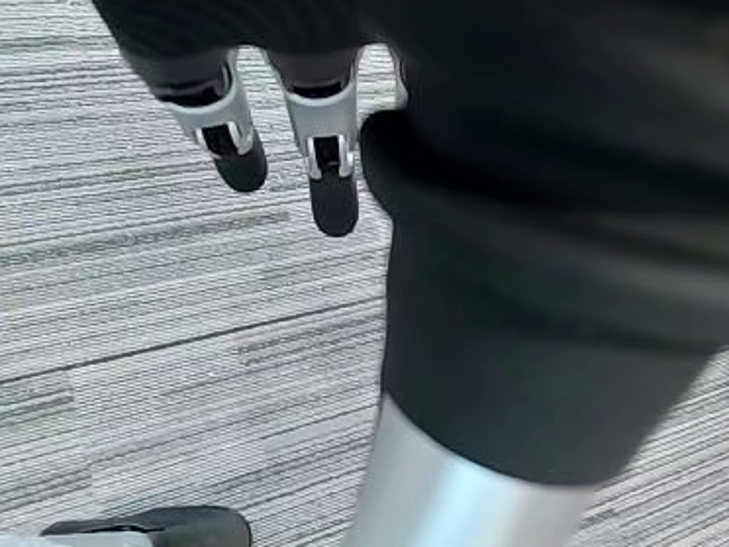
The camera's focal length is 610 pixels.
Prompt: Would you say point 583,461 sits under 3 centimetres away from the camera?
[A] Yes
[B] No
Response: B

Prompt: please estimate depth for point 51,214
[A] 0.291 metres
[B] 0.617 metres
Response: B

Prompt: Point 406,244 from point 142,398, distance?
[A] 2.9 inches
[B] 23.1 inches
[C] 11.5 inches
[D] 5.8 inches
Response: B

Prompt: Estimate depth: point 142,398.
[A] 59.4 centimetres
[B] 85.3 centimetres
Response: A

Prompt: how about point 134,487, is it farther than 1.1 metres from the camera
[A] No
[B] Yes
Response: A

